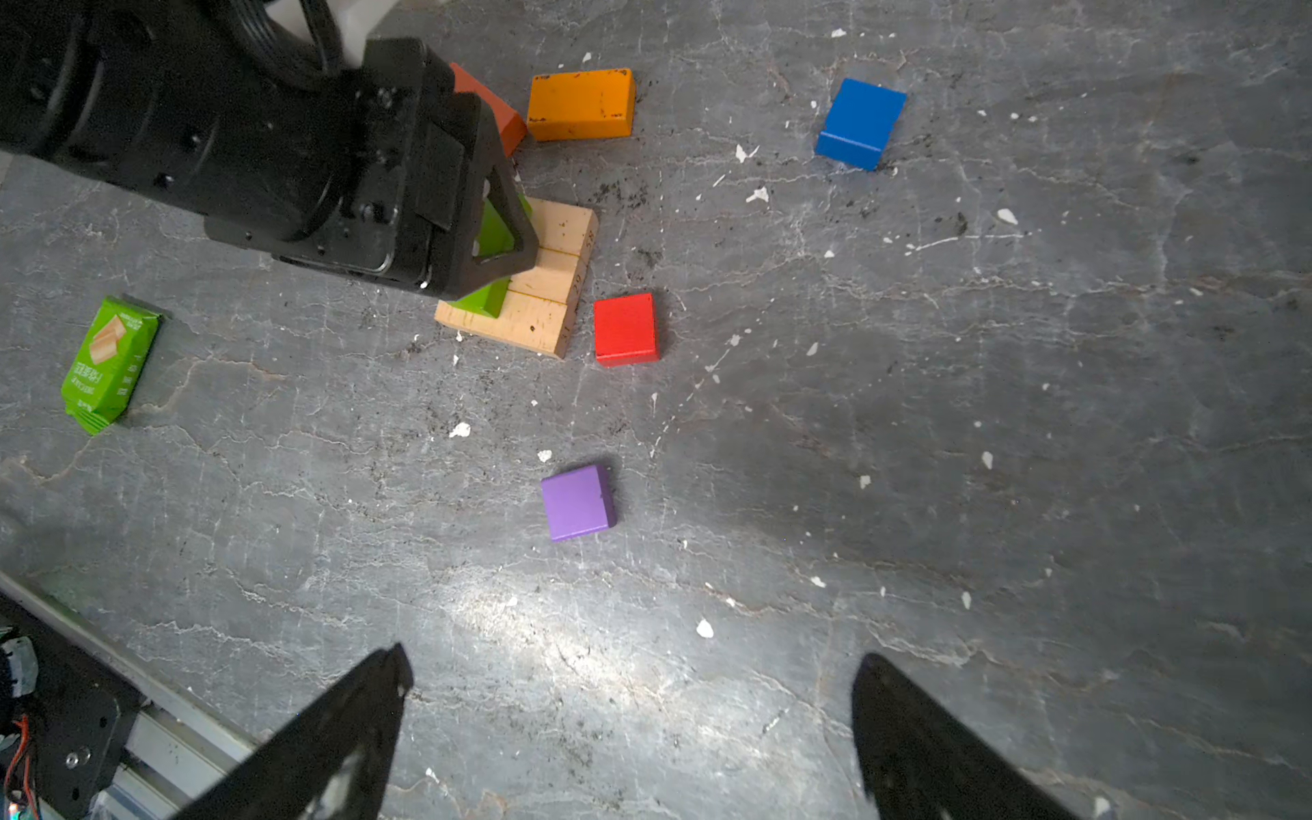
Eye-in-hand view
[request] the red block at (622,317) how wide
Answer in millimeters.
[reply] 31
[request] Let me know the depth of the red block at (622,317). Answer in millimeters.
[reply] 229
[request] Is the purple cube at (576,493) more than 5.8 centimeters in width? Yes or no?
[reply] No
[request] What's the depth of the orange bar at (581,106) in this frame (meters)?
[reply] 0.251
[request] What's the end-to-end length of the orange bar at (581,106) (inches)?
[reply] 2.4
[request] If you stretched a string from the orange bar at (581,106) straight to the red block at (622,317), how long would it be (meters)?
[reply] 0.116
